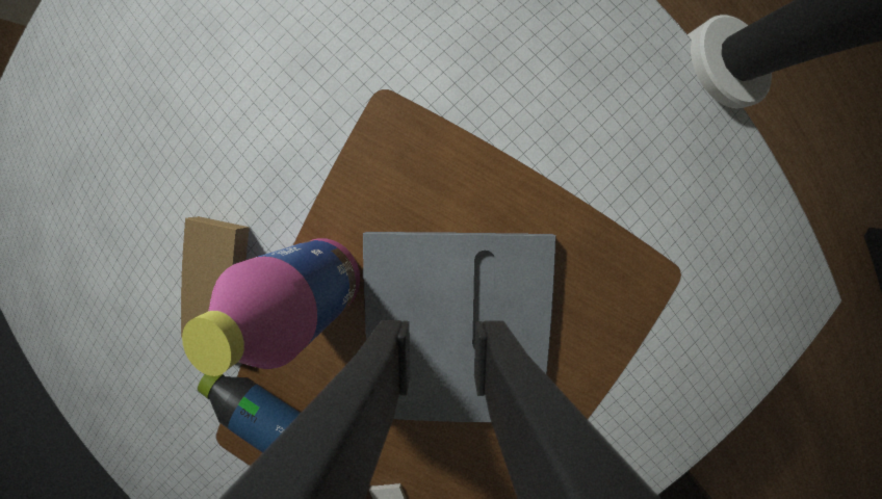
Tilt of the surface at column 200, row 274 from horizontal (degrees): 0°
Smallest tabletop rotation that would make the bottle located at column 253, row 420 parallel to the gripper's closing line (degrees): 31°
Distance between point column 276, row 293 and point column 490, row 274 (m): 0.175 m
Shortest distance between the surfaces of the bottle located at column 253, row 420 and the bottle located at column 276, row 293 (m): 0.090 m
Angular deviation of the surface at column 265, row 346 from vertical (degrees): 30°
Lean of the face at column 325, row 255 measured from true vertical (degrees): 0°
